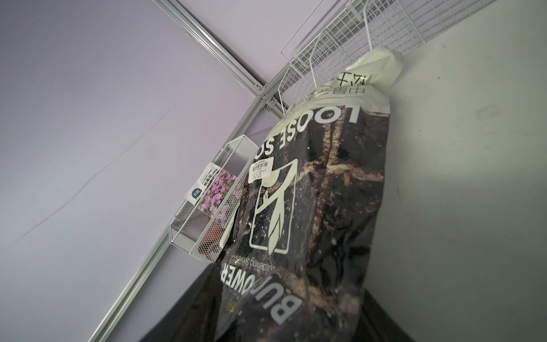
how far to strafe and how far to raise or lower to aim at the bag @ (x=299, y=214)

13 mm to the right and 20 mm up

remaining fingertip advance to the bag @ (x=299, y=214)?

About 20 mm

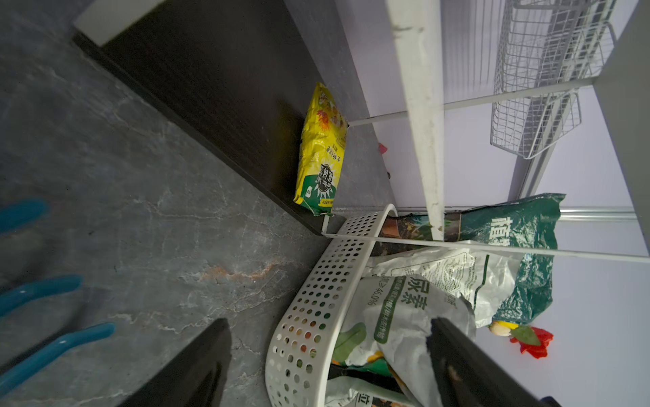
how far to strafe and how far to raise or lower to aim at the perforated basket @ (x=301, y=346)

26 mm to the left and 131 mm down

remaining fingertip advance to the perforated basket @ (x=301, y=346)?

About 77 mm

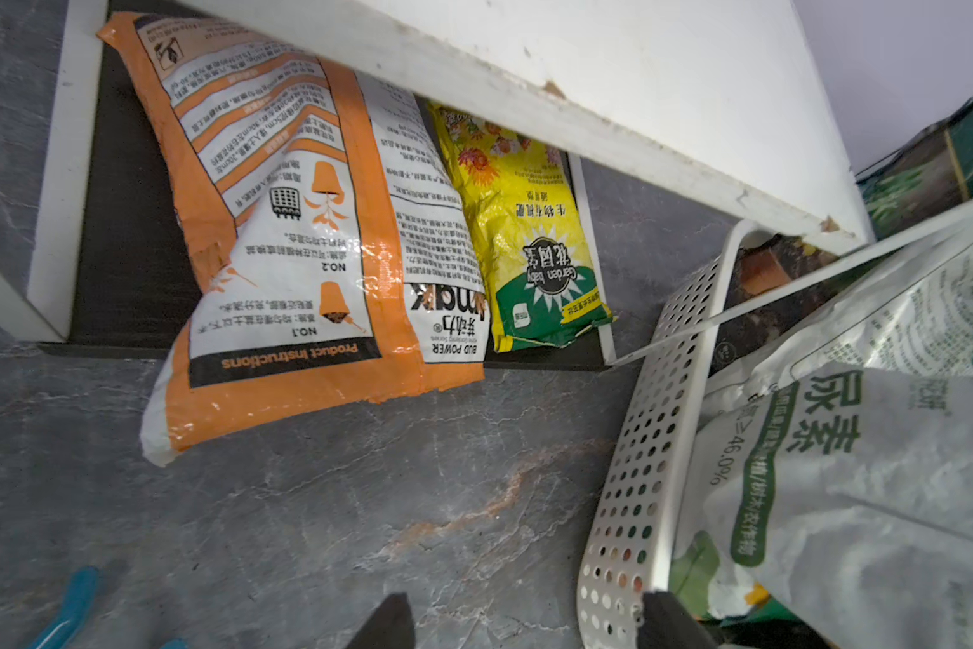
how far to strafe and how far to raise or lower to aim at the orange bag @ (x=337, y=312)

69 mm to the left and 34 mm up

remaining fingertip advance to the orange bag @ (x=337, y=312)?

About 91 mm

